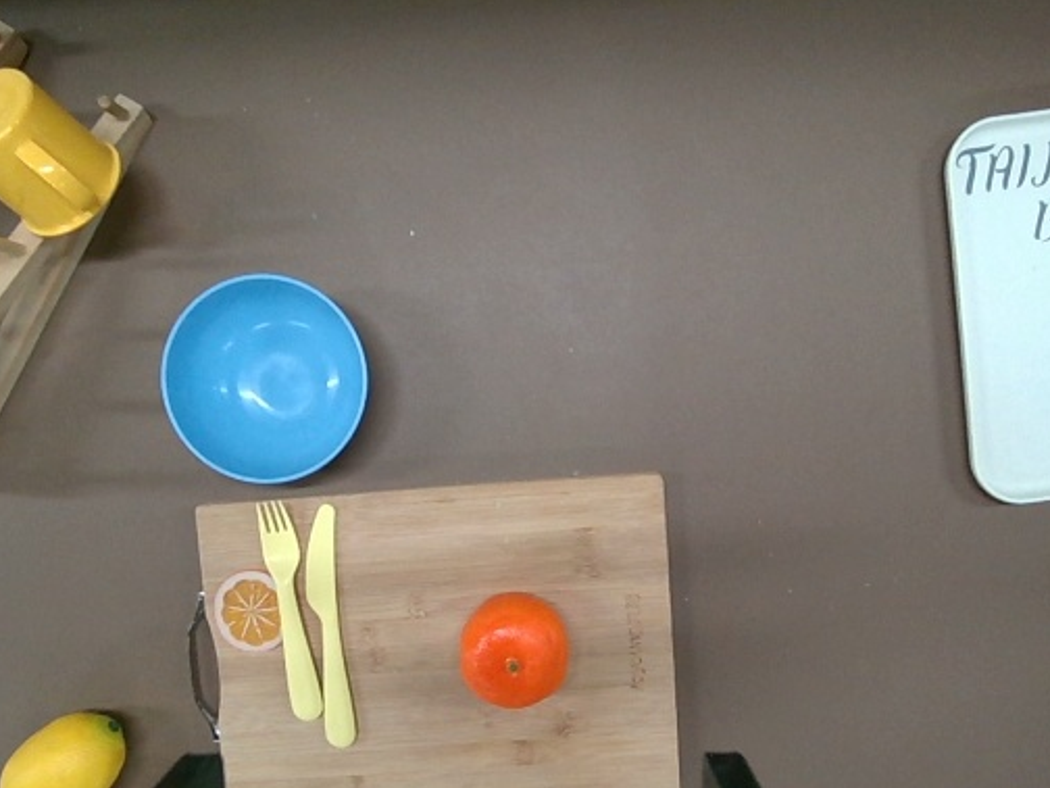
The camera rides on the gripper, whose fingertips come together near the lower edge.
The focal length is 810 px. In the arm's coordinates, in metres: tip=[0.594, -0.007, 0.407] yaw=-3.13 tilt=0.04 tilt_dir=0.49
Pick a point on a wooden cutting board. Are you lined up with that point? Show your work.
Wooden cutting board: at (582, 540)
Where the gripper would land: (521, 494)
Gap right in the image ≈ 0.042 m
Gap up in the image ≈ -0.033 m
Image right, in the arm's axes = (cos(yaw), sin(yaw)) = (cos(-3.13), sin(-3.13)) = (-1.000, -0.012)
Image up, in the arm's axes = (-sin(yaw), cos(yaw)) = (0.012, -1.000)
Move = gap right · image right + gap up · image up = 0.042 · (-1.000, -0.012) + (-0.033) · (0.012, -1.000) = (-0.042, 0.032) m
New position = tip + move = (0.594, -0.007) + (-0.042, 0.032) = (0.552, 0.025) m
Distance to move = √((-0.042)² + 0.032²) = 0.053 m
Lined up (within 0.02 m)? 0.053 ≥ 0.02, so no
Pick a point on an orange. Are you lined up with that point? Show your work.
Orange: at (513, 643)
Where the gripper would land: (521, 494)
Gap right in the image ≈ -0.005 m
Gap up in the image ≈ -0.087 m
Image right, in the arm's axes = (cos(yaw), sin(yaw)) = (cos(-3.13), sin(-3.13)) = (-1.000, -0.012)
Image up, in the arm's axes = (-sin(yaw), cos(yaw)) = (0.012, -1.000)
Move = gap right · image right + gap up · image up = -0.005 · (-1.000, -0.012) + (-0.087) · (0.012, -1.000) = (0.004, 0.087) m
New position = tip + move = (0.594, -0.007) + (0.004, 0.087) = (0.598, 0.080) m
Distance to move = √(0.004² + 0.087²) = 0.087 m
Lined up (within 0.02 m)? 0.087 ≥ 0.02, so no
